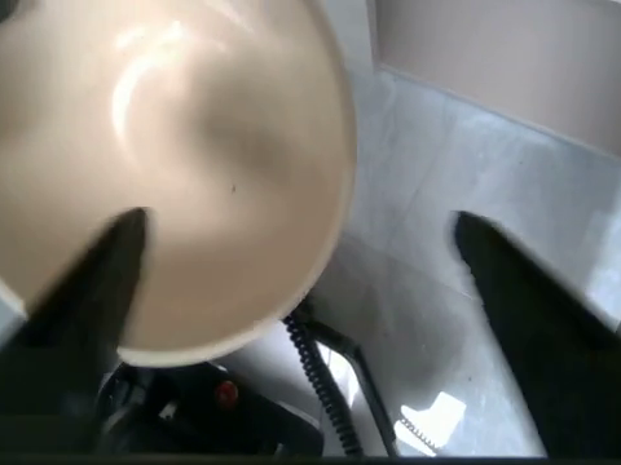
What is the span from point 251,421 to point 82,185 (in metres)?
0.427

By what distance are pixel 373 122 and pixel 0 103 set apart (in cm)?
62.0

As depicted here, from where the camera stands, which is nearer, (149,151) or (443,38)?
(149,151)

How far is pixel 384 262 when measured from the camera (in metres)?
0.730

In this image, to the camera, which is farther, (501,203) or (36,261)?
(501,203)

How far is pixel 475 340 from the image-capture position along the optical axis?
70.9 cm

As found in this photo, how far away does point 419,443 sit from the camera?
28.78 inches

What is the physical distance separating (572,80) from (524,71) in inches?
2.20

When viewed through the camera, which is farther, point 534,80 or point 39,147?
point 534,80

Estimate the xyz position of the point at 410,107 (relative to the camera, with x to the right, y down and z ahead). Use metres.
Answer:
(0.164, -0.206, 0.715)

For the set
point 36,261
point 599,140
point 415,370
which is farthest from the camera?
point 415,370

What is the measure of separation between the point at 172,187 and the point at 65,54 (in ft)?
0.239

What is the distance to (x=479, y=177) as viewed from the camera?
27.67 inches

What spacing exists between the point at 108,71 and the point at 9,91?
4.1 centimetres

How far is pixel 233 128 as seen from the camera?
19.3 centimetres

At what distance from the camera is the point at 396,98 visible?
2.357ft

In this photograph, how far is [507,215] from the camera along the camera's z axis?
27.45 inches

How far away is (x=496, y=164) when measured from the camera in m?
0.698

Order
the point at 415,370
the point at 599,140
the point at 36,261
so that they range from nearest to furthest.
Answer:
the point at 36,261
the point at 599,140
the point at 415,370

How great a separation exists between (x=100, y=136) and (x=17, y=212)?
5.0 cm

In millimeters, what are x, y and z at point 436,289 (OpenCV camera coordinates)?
(205, 95, 717)

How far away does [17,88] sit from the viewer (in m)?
0.169

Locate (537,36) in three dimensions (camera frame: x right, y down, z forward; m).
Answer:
(0.285, -0.247, 0.558)
